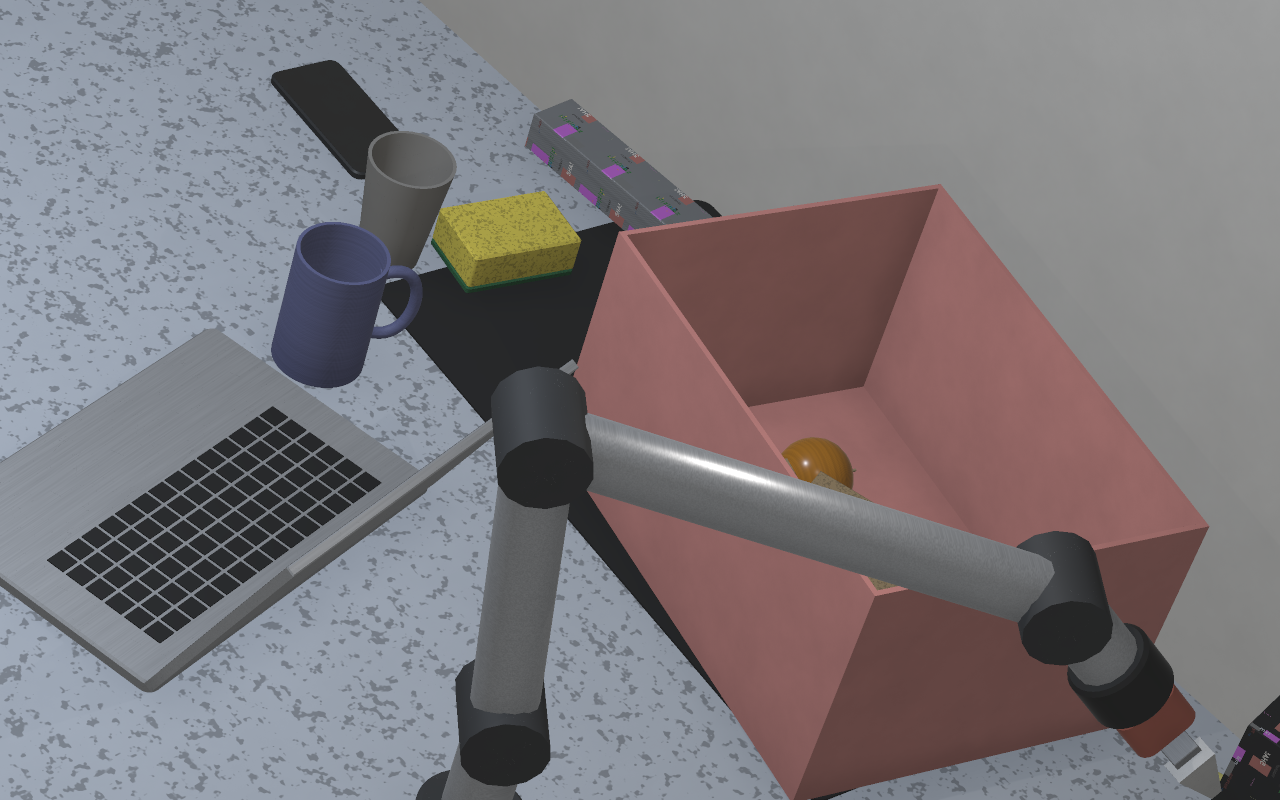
How far are the sponge at pixel (505, 241) and the mug at pixel (336, 304) from each other in meters? Return JSON. Answer: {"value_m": 0.23}
Range to the mug at pixel (336, 304) in meters? Return JSON. Answer: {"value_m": 3.11}
How far is the point at (682, 397) to the cup at pixel (405, 191) in meters? Return JSON. Answer: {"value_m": 0.36}
the depth at the laptop at pixel (193, 506) in meters? Return JSON. Answer: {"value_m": 3.01}
What's the depth to the point at (201, 697) in meters? Return JSON. Answer: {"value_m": 2.89}
